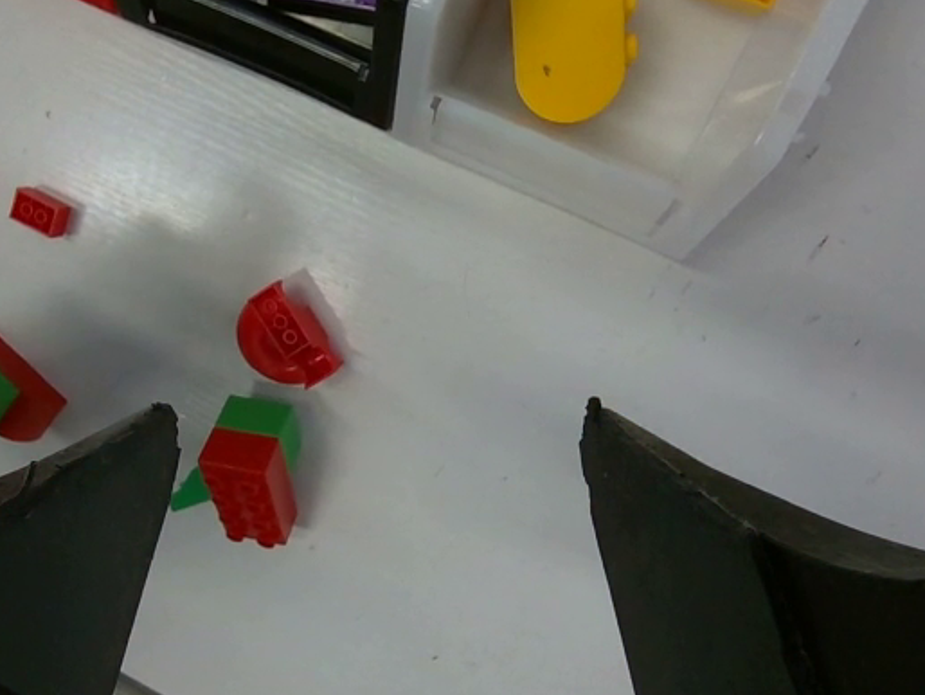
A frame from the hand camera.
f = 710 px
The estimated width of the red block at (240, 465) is 3.5 cm.
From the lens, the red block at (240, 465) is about 30.4 cm away.
